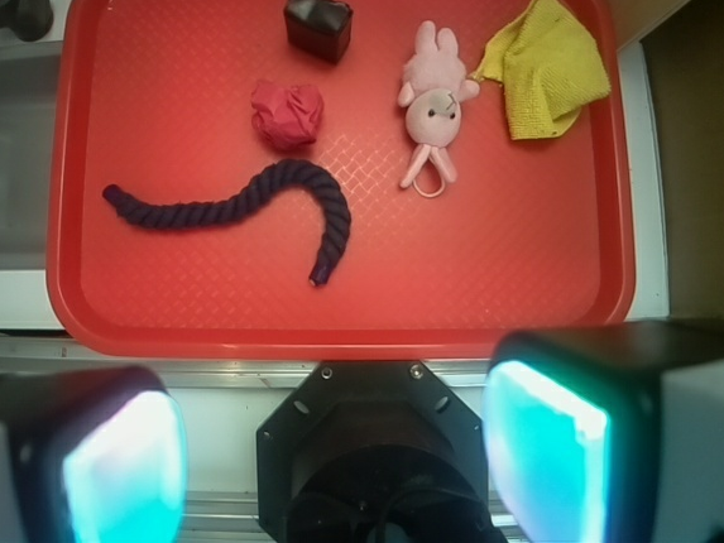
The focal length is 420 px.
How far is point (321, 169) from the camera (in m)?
0.277
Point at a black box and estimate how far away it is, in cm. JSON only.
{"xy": [316, 22], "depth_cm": 25.4}
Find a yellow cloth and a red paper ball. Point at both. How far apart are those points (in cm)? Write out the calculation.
Yellow cloth: pixel (542, 65), depth ≈ 27.0 cm
Red paper ball: pixel (287, 111), depth ≈ 25.0 cm
Difference in the image plane ≈ 17.2 cm
Depth difference = 27.0 - 25.0 = 2.0 cm
Straight-line distance = sqrt(difference in the image plane^2 + depth difference^2) = sqrt(17.2^2 + 2.0^2) = 17.3 cm
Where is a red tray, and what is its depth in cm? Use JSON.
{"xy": [335, 339], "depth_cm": 27.6}
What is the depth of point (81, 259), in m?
0.283
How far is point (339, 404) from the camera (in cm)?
26.7
